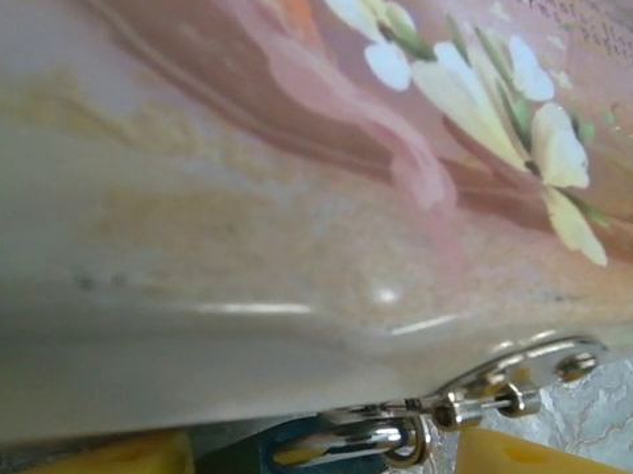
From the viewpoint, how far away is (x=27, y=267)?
0.037 m

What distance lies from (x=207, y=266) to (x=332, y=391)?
2.8 centimetres

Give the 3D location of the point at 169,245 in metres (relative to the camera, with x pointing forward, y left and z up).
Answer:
(0.043, 0.012, -0.001)

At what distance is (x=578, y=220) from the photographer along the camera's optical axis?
7.1 centimetres

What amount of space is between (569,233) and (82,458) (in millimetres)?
77

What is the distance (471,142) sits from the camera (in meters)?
0.067

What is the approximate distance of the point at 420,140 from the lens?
6.2 cm

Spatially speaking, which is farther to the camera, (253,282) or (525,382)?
(525,382)

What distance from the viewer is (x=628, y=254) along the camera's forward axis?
73mm

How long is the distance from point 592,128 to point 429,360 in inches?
2.04

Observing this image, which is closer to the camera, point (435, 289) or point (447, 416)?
point (435, 289)

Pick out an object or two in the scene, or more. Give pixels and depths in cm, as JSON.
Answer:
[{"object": "padlock", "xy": [300, 457], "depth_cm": 9.2}, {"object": "silvery shackle", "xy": [373, 439], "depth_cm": 8.7}]

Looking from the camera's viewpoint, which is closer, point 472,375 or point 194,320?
point 194,320

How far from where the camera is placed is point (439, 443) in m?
0.140

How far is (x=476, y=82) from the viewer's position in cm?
7.3

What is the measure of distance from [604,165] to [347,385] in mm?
54

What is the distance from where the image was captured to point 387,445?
0.286ft

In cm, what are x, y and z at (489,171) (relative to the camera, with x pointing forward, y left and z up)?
(6.6, -2.2, 0.8)
